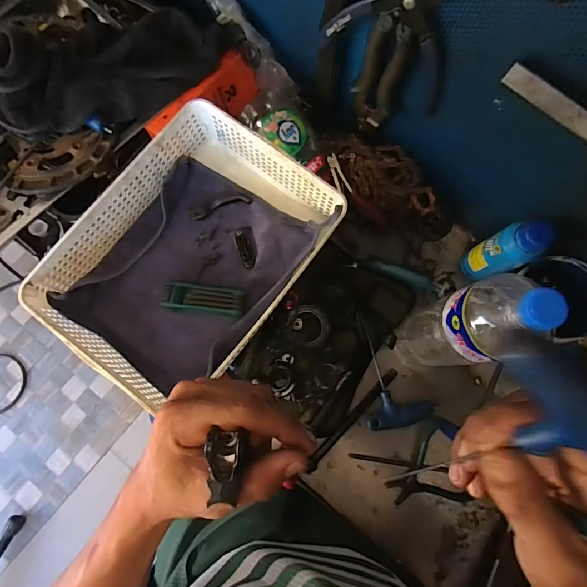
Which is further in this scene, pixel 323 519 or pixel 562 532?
pixel 323 519

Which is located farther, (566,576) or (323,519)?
(323,519)

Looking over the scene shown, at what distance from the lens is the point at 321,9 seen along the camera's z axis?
413mm

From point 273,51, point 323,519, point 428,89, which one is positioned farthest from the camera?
point 273,51

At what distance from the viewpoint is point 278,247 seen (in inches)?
20.30

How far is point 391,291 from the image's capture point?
543 mm

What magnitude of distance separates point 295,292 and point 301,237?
0.09 m

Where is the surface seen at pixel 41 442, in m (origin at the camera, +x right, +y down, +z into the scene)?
(-0.840, 0.496, 1.305)

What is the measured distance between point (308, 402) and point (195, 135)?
1.282 feet

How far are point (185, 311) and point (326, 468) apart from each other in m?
0.28

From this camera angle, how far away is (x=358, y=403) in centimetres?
52.2

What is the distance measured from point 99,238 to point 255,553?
0.41 m

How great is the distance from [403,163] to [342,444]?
39.2 centimetres

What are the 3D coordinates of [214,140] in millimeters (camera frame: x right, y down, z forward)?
(-112, -216, 551)

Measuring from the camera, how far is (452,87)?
0.40 m

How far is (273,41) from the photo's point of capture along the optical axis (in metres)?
0.51

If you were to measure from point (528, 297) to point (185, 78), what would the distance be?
483 millimetres

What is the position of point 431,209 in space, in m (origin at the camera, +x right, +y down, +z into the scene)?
(0.189, -0.115, 0.534)

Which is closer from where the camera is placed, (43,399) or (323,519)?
(323,519)

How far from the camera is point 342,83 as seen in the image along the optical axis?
0.51m

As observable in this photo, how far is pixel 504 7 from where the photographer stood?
30.9 centimetres

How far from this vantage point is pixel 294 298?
55.1 centimetres

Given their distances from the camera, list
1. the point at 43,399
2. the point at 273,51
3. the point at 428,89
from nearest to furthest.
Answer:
the point at 428,89 → the point at 273,51 → the point at 43,399
